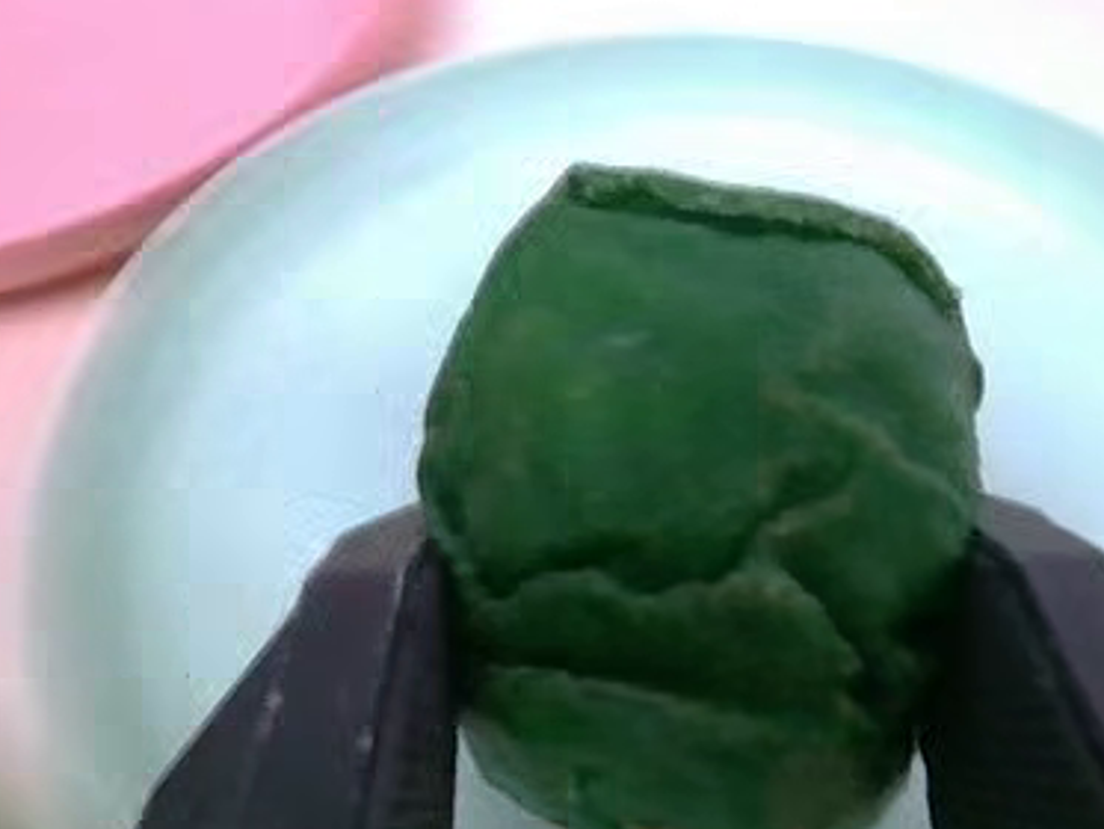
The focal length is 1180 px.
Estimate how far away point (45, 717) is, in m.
0.149
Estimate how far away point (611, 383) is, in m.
0.077
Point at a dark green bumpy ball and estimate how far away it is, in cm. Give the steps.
Location: (699, 516)
Opposite edges: (419, 478), (950, 569)
Apparent size = sqrt((950 - 419)^2 + (569 - 478)^2) = 539 px
Real size ≈ 3.7 cm
Depth = focal length * real size / apparent size = 1180 * 3.7 / 539 = 8.1 cm
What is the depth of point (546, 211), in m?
0.089
